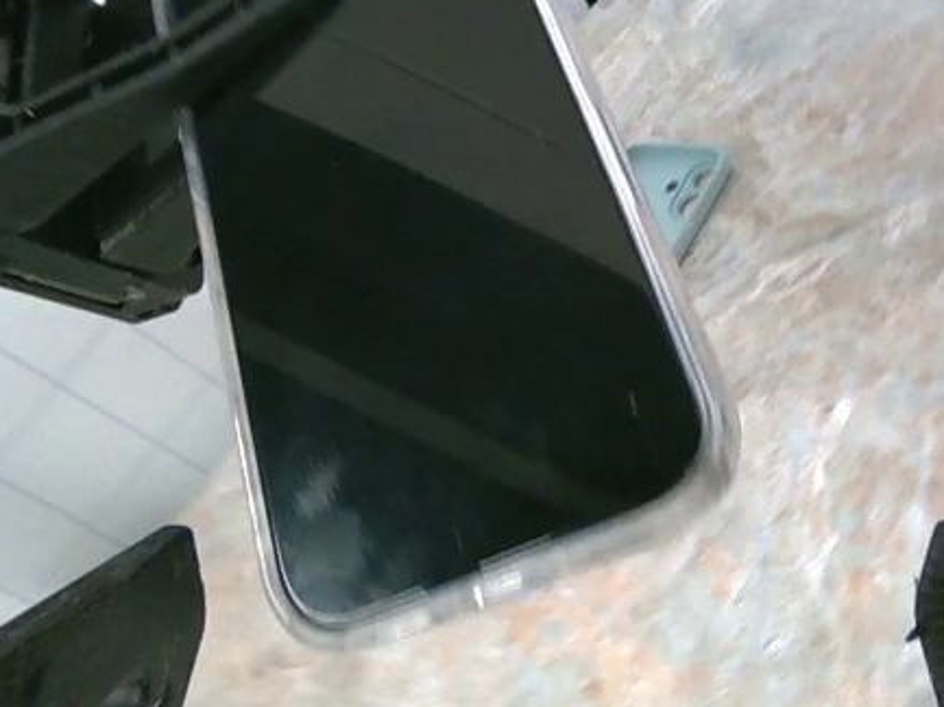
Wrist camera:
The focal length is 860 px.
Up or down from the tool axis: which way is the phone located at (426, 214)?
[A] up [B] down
[A] up
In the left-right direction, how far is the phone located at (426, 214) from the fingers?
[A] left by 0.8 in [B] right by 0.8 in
[A] left by 0.8 in
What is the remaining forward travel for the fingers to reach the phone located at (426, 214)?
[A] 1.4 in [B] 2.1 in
[B] 2.1 in
